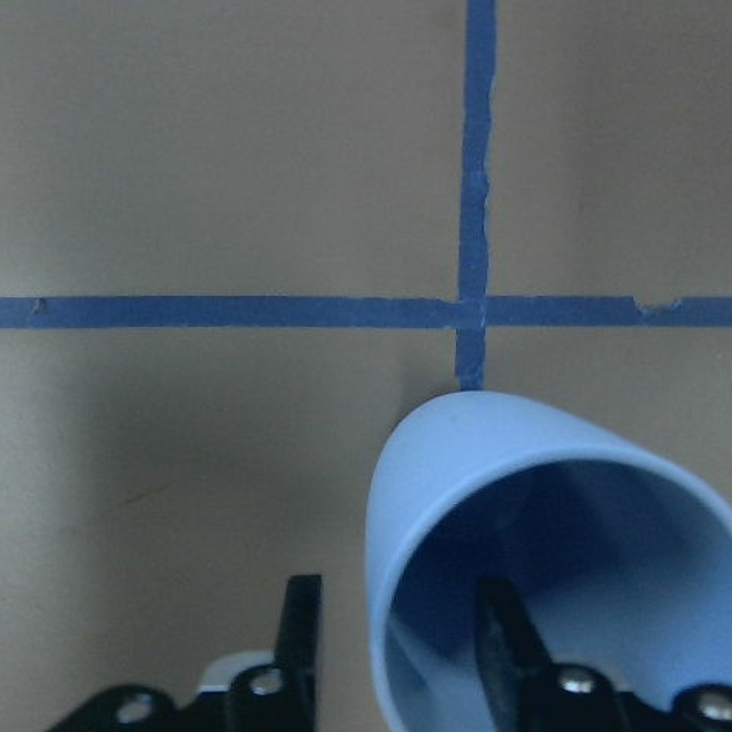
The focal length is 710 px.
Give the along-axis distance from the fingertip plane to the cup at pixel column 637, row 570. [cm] 2.1 centimetres.
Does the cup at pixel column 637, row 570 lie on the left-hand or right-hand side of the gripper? Right.
